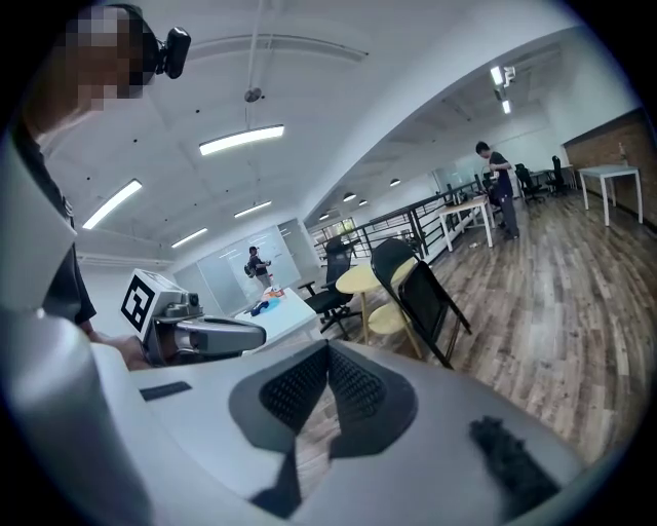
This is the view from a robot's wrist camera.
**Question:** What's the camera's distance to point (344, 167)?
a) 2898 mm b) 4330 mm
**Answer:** a

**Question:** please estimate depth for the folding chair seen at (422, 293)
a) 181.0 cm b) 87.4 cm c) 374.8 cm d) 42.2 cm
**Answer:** b

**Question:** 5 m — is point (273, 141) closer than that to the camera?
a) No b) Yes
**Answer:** b

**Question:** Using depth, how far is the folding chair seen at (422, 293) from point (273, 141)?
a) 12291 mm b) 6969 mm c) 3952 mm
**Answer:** c

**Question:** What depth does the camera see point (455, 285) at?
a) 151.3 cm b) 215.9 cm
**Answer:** a

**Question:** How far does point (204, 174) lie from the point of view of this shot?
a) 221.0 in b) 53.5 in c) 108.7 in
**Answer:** c

